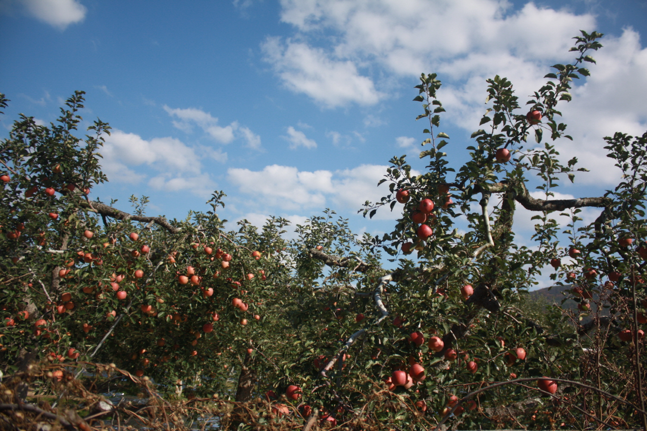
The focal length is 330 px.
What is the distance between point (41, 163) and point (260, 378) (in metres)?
5.14

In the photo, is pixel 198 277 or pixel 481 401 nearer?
pixel 481 401

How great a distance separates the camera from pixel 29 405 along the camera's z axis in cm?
88

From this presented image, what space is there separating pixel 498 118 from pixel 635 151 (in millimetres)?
2172

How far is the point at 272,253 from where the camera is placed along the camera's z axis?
537 centimetres

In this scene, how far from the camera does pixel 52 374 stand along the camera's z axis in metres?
1.09

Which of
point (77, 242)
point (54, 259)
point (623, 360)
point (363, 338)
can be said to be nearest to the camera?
point (363, 338)

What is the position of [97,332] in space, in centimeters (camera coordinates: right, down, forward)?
(-289, 149, 421)

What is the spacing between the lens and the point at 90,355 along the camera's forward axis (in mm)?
3467

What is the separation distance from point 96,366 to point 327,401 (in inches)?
58.8

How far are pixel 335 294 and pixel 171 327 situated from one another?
7.87 feet

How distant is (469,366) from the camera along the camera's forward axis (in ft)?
9.16

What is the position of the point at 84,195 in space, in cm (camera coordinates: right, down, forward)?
(-372, -31, 512)

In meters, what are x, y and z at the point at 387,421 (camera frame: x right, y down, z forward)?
(0.41, 1.31, 2.09)

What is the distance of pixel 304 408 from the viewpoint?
243cm

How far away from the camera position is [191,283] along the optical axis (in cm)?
406

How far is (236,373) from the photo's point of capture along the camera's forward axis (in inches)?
291

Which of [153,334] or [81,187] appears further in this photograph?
[81,187]

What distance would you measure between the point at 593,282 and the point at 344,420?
3.38 metres

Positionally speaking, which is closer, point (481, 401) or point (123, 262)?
point (481, 401)

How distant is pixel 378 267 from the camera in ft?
15.0

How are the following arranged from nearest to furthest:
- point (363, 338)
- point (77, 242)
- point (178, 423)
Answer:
point (178, 423) → point (363, 338) → point (77, 242)

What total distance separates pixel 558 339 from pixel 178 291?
4.14 metres
